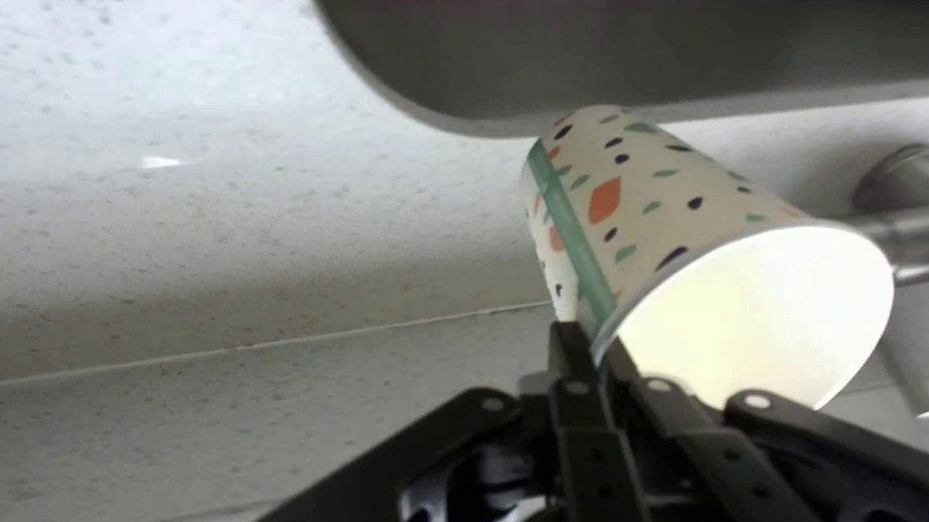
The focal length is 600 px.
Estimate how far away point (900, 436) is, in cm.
33.9
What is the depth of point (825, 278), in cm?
16.9
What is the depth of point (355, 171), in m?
0.294
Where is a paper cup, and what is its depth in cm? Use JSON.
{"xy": [736, 287], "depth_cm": 19.0}
